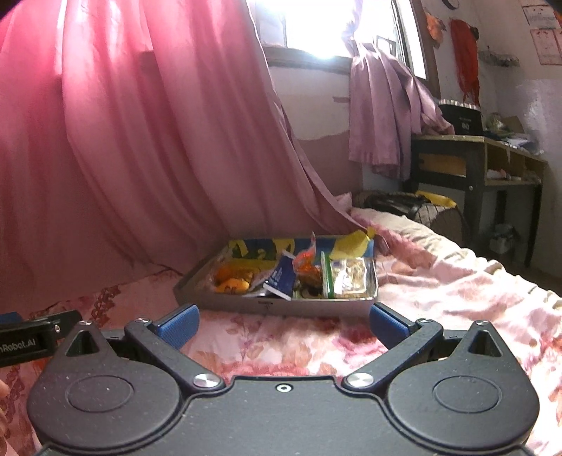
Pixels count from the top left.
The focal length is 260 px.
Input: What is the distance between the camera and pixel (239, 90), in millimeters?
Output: Close to 589 mm.
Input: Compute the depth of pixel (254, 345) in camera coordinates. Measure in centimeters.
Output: Roughly 35.5 cm from the viewpoint.
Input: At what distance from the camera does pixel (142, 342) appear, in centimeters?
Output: 7.1 cm or so.
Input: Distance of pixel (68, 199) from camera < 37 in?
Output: Yes
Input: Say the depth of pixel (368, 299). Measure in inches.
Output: Maybe 14.4 in.
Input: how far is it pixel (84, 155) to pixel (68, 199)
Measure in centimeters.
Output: Straight line: 14.0 cm.
